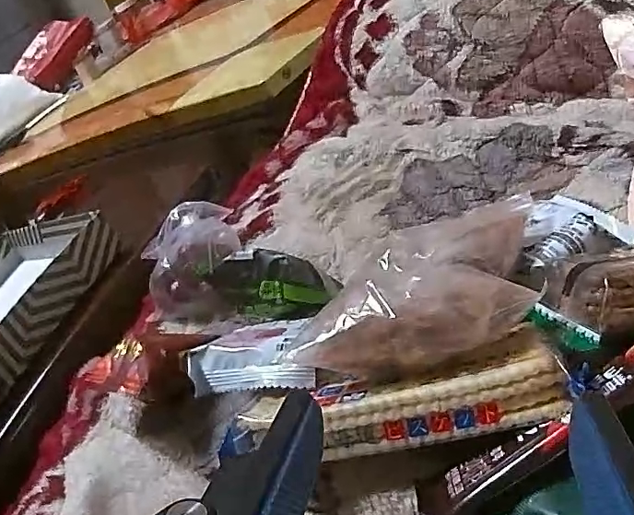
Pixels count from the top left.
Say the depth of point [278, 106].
63 cm.

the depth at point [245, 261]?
25 cm.

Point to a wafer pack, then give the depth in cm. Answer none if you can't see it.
[452, 400], 16 cm

